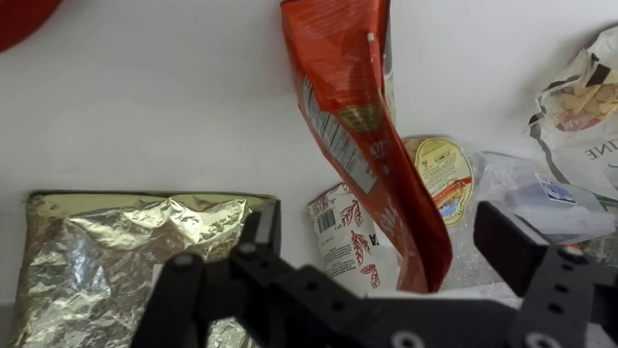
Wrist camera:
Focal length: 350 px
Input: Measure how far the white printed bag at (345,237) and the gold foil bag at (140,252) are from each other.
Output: Around 23.9 cm
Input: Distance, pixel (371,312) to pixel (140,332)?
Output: Around 5.3 cm
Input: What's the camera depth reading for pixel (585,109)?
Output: Around 35.0 cm
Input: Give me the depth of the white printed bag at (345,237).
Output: Around 45.0 cm
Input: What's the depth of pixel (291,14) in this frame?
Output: Around 20.1 cm
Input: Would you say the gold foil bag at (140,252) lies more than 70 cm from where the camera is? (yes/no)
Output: No
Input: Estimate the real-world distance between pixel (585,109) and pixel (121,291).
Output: Around 50.5 cm
